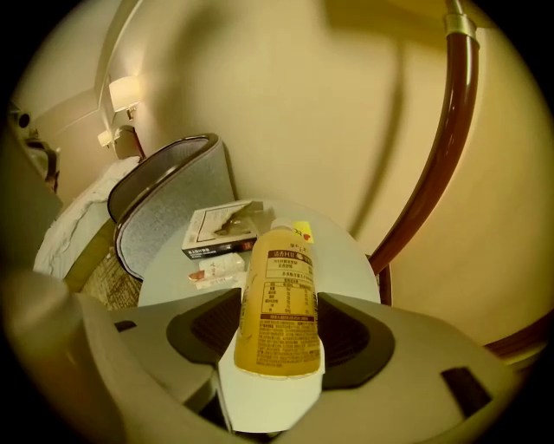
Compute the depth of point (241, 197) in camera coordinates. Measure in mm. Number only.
861
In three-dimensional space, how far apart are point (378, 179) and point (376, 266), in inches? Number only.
14.1
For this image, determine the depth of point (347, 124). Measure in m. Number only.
0.369
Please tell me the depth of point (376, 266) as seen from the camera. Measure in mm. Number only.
398
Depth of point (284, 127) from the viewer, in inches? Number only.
18.2
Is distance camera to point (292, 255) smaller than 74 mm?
No.
